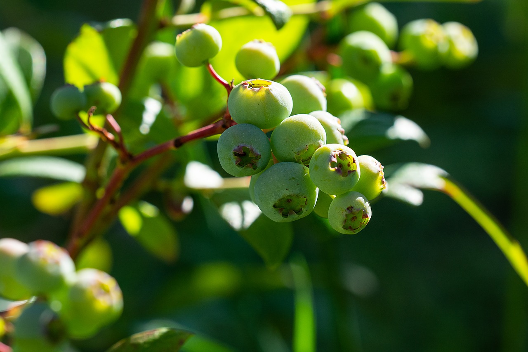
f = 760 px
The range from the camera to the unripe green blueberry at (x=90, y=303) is 13.1 cm.
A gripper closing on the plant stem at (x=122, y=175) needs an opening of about 0.2 cm.
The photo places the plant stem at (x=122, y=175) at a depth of 12.6 cm.
